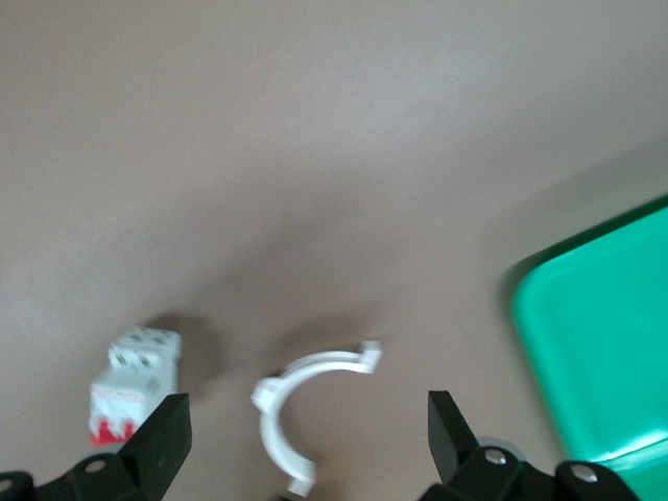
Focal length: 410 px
Along where the gripper points, the separation between its tips and the green tray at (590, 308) is 168 mm.
In this image, the green tray sits on the gripper's right.
